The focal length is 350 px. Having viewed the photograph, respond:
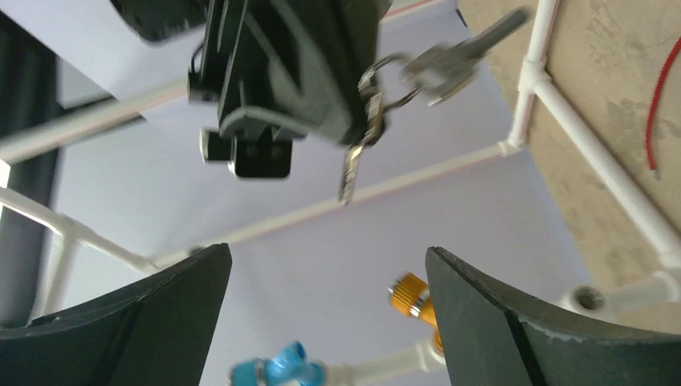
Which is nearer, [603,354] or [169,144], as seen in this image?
[603,354]

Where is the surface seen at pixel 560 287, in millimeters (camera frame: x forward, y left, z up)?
(652, -410, -174)

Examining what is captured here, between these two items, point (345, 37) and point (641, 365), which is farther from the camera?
point (345, 37)

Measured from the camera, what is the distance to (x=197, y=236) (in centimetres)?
81.6

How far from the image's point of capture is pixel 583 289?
1.167ft

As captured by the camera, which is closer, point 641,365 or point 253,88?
point 641,365

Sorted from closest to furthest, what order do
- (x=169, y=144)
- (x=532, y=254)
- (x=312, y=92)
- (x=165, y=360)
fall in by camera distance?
(x=165, y=360) → (x=312, y=92) → (x=532, y=254) → (x=169, y=144)

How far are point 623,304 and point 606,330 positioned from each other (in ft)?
1.25

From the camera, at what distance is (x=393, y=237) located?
2.422ft

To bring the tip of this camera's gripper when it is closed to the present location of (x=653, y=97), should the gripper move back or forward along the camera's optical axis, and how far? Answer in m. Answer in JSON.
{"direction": "forward", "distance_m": 0.222}

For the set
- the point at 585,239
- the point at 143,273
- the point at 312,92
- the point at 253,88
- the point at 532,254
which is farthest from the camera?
the point at 143,273

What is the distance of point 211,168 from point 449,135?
58.4 cm

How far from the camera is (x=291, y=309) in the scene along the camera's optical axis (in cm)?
73.0

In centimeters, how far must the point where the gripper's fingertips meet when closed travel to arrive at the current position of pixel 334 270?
60.6

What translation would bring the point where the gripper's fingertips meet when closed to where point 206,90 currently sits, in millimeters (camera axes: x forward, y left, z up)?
(41, 69, 82)

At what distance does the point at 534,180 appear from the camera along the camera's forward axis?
71.9 cm

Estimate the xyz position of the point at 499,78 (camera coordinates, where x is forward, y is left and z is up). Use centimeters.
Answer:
(74.8, -33.6, 25.6)

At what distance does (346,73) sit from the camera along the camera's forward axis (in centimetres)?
11.4

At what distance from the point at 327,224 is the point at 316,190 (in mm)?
86

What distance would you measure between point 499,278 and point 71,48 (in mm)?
955

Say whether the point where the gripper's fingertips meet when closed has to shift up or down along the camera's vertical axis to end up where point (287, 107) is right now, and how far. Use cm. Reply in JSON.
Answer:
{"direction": "up", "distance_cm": 6.1}

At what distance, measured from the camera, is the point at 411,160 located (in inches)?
31.03

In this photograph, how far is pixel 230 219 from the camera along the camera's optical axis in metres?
0.81

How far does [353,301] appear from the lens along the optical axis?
2.336 feet

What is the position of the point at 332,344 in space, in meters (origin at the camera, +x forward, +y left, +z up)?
(0.693, 0.026, -0.299)

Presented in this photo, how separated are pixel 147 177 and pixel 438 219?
737 millimetres

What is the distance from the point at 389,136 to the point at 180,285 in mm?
752
